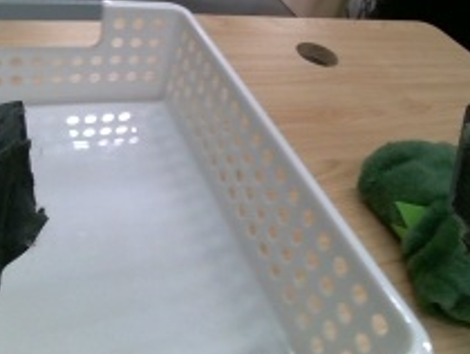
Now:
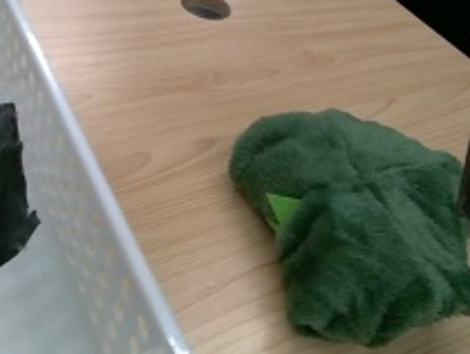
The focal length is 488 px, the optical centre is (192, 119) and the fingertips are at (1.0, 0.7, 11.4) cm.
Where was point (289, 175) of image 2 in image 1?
[416, 188]
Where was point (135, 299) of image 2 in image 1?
[352, 272]
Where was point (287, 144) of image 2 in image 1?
[412, 164]
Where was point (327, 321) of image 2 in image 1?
[455, 302]
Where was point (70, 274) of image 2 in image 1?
[257, 265]
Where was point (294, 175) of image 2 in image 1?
[420, 188]
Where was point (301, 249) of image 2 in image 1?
[428, 246]
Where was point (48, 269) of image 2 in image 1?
[235, 261]
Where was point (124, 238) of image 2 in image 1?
[341, 225]
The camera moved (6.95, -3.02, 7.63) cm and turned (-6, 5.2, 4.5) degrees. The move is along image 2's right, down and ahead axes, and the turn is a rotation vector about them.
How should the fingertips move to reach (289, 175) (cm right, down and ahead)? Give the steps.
In image 1: (416, 188)
Lens distortion: small
Corrected for the turn = (416, 188) rotated by (6, -5.2, -4.5) degrees = (366, 120)
Parallax in x = 366 - 289 = 77 px
Pixels from centre = 366 - 192 = 174 px
Depth = (focal length * move right - pixels from centre * move ahead) / parallax = (488 * 6.95 - 174 * 7.63) / 77 = (3391.6 - 1327.62) / 77 = 2063.98 / 77 = 26.8 cm
Right of the camera = (x - centre x) * depth / focal length = (289 - 192) * 26.8 / 488 = 5.3 cm
Down from the camera = (y - centre y) * depth / focal length = (175 - 119) * 26.8 / 488 = 3.1 cm
From the fingertips = (right, down, depth) - fingertips = (5.3, 3.1, 26.8) - (1.0, 0.7, 11.4) = (4.3, 2.4, 15.4) cm
Between the fingers? no
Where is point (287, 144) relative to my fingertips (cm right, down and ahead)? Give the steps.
In image 1: (412, 164)
Lens distortion: small
Corrected for the turn = (412, 164) rotated by (6, -5.2, -4.5) degrees = (361, 97)
Parallax in x = 361 - 287 = 74 px
Pixels from centre = 361 - 192 = 169 px
Depth = (focal length * move right - pixels from centre * move ahead) / parallax = (488 * 6.95 - 169 * 7.63) / 74 = (3391.6 - 1289.47) / 74 = 2102.13 / 74 = 28.4 cm
Right of the camera = (x - centre x) * depth / focal length = (287 - 192) * 28.4 / 488 = 5.5 cm
Down from the camera = (y - centre y) * depth / focal length = (144 - 119) * 28.4 / 488 = 1.5 cm
From the fingertips = (right, down, depth) - fingertips = (5.5, 1.5, 28.4) - (1.0, 0.7, 11.4) = (4.5, 0.8, 17.0) cm
Between the fingers? no
